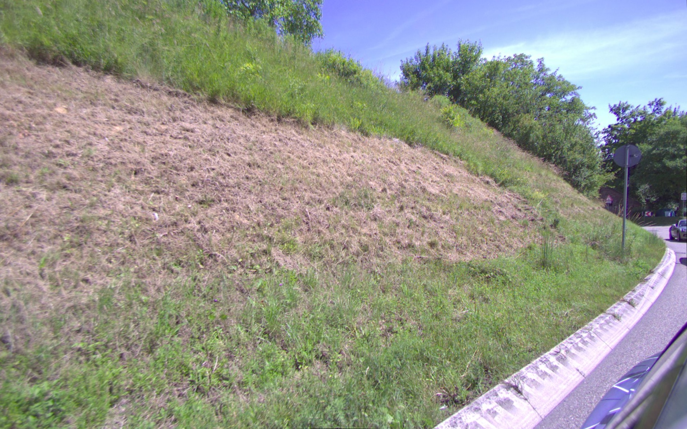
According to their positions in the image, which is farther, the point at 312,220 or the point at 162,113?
the point at 162,113

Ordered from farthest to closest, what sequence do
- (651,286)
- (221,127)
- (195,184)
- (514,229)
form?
(514,229) → (651,286) → (221,127) → (195,184)

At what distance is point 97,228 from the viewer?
324 cm

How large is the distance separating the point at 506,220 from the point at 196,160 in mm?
6820

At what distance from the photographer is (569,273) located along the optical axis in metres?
6.81

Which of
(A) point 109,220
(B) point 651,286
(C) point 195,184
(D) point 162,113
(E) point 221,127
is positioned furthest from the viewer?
(B) point 651,286

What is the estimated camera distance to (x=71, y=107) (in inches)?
178

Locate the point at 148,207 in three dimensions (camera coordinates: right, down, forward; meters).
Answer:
(-2.00, -0.03, 3.73)

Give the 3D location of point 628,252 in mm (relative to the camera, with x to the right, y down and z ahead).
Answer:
(7205, 1000, 8842)

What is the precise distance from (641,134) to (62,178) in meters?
64.0

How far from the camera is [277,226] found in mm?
4402

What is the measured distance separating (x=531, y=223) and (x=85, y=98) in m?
9.54

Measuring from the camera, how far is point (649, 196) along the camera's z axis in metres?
47.9

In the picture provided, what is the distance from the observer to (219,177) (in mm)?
4734

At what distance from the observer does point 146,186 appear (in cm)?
396

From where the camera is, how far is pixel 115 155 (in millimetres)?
4196

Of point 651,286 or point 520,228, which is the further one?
point 520,228

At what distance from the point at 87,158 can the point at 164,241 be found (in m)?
1.44

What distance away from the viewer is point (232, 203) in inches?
172

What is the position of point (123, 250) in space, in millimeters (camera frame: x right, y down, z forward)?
(-1920, 345, 3174)

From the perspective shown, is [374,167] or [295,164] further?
[374,167]

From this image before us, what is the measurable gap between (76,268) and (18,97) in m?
2.77

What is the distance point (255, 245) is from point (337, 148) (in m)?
3.93
